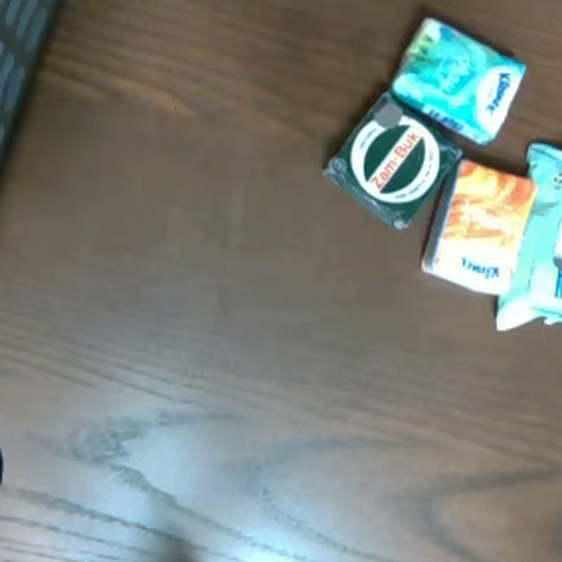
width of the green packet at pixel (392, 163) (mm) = 62
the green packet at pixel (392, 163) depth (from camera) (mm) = 402
